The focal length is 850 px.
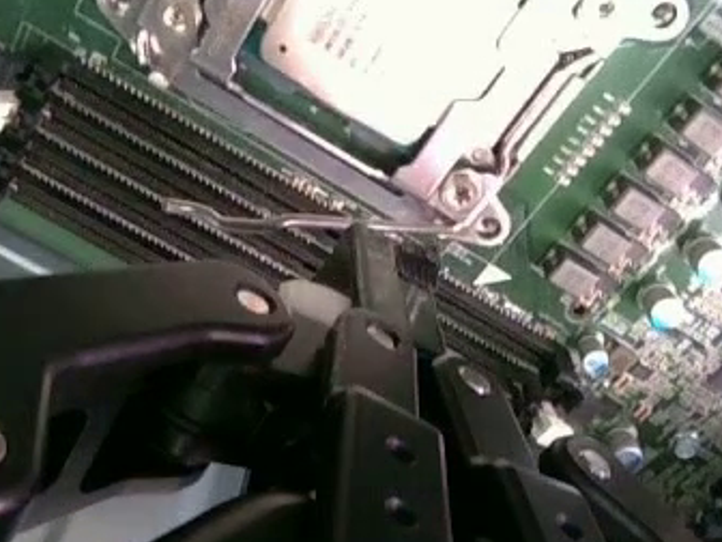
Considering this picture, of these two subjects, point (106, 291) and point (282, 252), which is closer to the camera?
point (106, 291)

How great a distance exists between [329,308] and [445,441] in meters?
0.029

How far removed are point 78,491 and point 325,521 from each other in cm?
3.3

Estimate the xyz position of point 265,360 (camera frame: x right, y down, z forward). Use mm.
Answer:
(-12, 12, 108)

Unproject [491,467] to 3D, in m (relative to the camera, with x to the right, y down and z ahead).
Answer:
(0.016, 0.024, 0.103)

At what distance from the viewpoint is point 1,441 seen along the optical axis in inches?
2.76

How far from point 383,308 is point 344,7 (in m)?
0.067

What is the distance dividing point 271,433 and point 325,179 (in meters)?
0.092

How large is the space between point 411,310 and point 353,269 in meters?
0.012

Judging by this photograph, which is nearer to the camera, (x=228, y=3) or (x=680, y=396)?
(x=228, y=3)

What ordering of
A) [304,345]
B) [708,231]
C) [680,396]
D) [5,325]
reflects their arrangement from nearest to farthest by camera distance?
[5,325], [304,345], [708,231], [680,396]

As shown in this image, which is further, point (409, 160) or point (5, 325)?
point (409, 160)

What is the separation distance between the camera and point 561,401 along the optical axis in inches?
8.04

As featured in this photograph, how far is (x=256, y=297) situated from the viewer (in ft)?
0.373

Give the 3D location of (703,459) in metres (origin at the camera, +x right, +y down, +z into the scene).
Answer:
(0.092, 0.051, 0.230)

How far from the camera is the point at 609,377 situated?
0.218m

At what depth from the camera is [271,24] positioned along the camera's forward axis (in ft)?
0.557

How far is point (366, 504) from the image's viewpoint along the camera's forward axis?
0.081 meters

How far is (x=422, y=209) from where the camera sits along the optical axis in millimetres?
195

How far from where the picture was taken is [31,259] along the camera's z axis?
7.84 inches

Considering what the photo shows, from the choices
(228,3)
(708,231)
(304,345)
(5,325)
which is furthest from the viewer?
(708,231)

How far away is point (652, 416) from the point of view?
0.733ft
